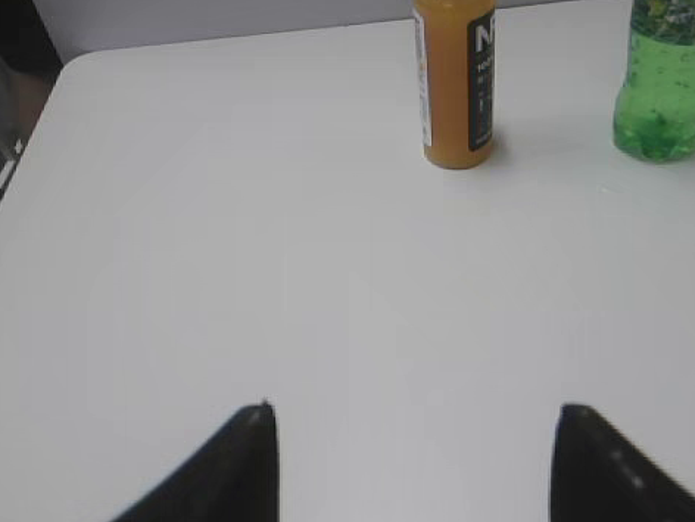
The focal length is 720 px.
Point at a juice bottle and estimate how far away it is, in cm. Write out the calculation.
Pixel: (455, 61)
Opposite edges: (415, 51), (494, 51)
Size in the image = 494 − 415 = 79 px
Actual size ≈ 4.6 cm
Distance from the camera = focal length × actual size ÷ size in the image = 720 × 4.6 ÷ 79 = 41.9 cm
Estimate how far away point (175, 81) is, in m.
0.565
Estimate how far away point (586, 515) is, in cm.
10.0
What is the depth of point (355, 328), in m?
0.392
